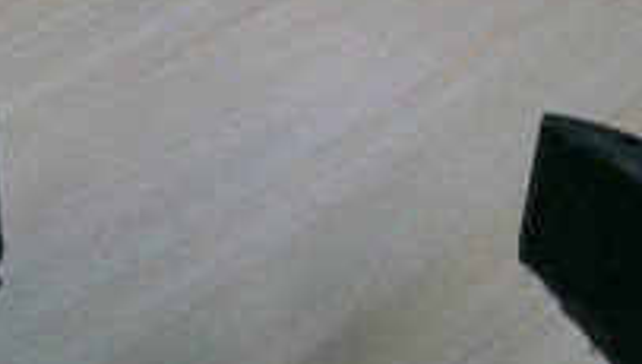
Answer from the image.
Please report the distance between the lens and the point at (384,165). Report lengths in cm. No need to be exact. 19 cm
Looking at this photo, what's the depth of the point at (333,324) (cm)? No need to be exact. 16 cm
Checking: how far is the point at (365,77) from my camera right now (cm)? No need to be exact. 20 cm
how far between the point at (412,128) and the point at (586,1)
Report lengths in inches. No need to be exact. 3 in
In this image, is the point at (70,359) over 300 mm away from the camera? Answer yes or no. no
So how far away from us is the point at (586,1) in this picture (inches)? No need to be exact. 9 in
